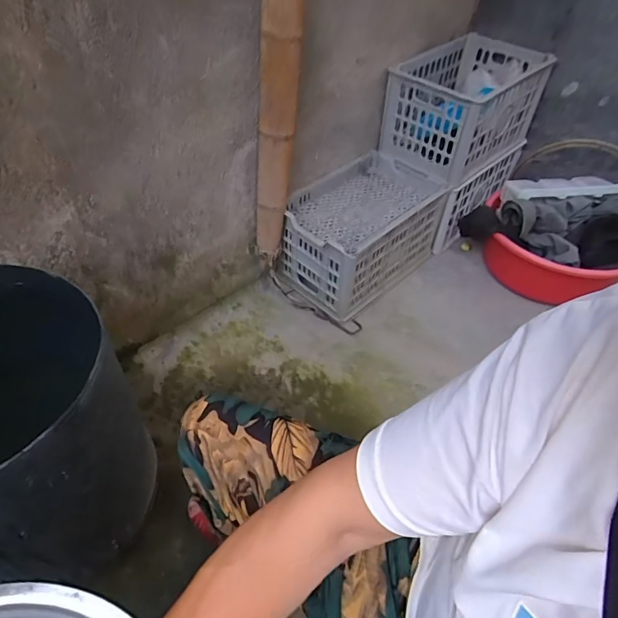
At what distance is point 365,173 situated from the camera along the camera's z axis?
137.3cm

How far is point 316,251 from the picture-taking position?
1111 mm

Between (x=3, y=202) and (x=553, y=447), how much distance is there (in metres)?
0.80

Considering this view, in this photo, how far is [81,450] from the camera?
1.754ft

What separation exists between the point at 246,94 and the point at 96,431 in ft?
2.26

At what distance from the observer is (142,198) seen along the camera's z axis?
2.830 feet

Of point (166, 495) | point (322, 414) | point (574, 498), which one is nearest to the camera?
point (574, 498)

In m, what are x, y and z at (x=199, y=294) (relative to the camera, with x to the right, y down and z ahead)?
(-0.284, -0.037, 1.137)

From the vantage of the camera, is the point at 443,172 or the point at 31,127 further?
the point at 443,172

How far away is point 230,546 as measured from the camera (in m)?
0.33

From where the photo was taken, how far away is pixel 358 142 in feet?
4.18

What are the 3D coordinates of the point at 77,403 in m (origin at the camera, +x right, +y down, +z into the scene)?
(-0.263, 0.107, 0.496)

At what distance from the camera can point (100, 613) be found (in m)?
0.37

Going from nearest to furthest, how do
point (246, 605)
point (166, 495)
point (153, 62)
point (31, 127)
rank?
point (246, 605) → point (31, 127) → point (153, 62) → point (166, 495)

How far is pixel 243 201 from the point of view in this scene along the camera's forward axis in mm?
1078

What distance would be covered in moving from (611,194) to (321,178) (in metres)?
0.81

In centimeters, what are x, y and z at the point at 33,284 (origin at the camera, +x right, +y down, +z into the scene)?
(-40.9, -3.7, 65.0)

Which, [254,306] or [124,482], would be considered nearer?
[124,482]

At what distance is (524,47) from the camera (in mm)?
1345

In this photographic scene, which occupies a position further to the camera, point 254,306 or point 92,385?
point 254,306

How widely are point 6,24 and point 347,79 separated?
2.399ft

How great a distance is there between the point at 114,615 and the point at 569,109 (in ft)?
5.24

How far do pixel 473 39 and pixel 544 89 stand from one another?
26.7cm
